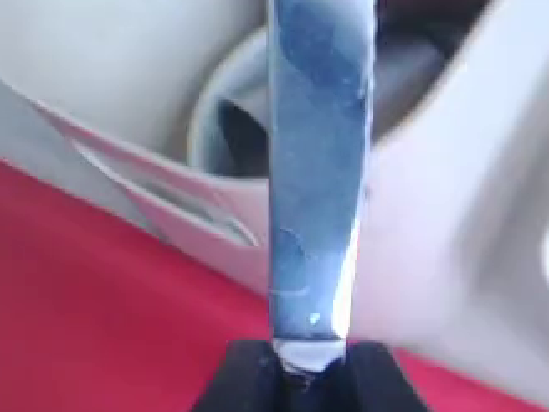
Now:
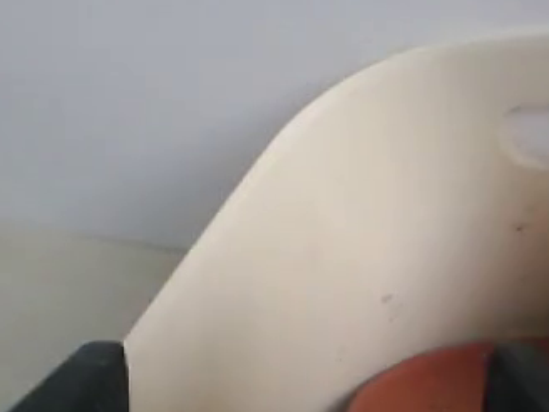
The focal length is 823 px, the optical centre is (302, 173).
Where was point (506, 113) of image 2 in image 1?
out of view
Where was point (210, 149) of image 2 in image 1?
out of view
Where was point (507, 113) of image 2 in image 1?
out of view
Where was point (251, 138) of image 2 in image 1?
out of view
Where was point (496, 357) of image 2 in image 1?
on the gripper
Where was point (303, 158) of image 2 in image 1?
out of view
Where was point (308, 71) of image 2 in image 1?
out of view
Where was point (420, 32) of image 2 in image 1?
out of view
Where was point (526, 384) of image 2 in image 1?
on the gripper
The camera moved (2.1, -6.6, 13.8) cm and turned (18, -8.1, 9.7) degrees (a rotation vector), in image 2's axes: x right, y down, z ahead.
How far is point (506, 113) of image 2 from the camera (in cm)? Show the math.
Match in image 1: out of view, so can't triangulate
Estimated depth ≈ 25.5 cm
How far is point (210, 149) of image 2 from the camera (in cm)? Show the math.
Match in image 1: out of view, so can't triangulate
Estimated depth ≈ 36.7 cm
